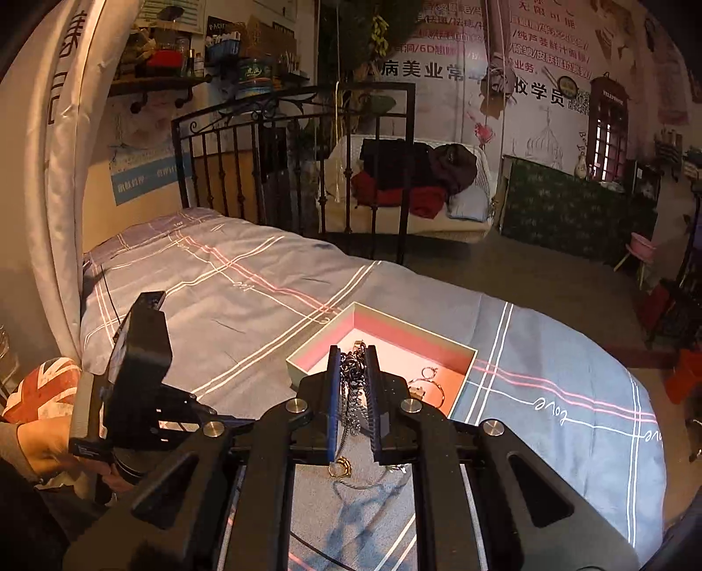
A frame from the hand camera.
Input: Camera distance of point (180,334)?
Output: 405 millimeters
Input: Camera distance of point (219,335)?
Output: 420 millimeters
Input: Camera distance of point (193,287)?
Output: 539 millimeters
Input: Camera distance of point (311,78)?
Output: 2011 millimeters
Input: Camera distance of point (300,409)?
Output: 78 millimeters
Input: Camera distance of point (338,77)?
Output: 1695 millimeters
